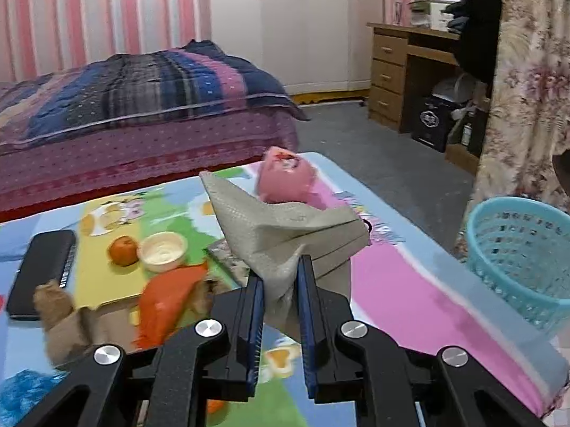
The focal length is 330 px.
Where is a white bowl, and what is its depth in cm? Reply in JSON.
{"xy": [162, 251], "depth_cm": 38.7}
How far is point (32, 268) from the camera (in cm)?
32.9
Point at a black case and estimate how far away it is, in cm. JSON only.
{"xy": [44, 273], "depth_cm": 32.7}
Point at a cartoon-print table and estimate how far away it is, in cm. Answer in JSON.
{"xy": [413, 300], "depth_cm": 32.0}
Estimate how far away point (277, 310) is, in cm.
11.4
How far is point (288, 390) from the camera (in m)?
0.241
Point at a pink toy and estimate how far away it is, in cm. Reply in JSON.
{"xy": [285, 182], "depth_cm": 45.5}
